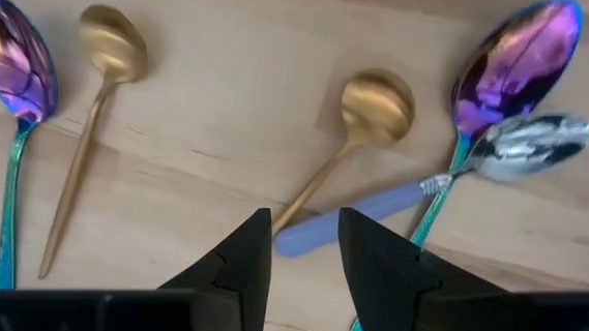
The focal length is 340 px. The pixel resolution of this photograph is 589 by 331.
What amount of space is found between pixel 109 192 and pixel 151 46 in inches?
3.53

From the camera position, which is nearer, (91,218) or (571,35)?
(571,35)

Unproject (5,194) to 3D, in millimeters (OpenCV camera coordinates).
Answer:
(-177, 18, 197)

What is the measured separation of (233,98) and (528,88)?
0.468 feet

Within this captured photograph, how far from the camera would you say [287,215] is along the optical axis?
19.1 centimetres

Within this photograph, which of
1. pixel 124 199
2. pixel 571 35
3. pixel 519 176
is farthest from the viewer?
pixel 124 199

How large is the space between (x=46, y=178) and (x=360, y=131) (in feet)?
0.616

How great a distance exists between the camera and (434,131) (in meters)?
0.180

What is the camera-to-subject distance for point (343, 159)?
0.186m

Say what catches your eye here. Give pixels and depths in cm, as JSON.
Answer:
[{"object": "lilac-handled silver spoon", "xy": [529, 144], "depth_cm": 16.5}, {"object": "gold spoon", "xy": [376, 104], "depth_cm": 17.5}, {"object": "purple-blue spoon", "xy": [519, 62], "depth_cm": 15.5}]

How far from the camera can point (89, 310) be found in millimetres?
34

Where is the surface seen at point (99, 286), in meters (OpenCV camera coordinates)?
(-0.125, 0.077, 0.209)

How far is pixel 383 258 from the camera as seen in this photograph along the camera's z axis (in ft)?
0.248

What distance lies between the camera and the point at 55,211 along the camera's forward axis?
0.200m

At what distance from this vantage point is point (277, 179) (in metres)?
0.190

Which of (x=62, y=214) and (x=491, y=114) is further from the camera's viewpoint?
(x=62, y=214)

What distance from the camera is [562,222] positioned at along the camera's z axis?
0.188 metres

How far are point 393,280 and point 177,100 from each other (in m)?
0.152
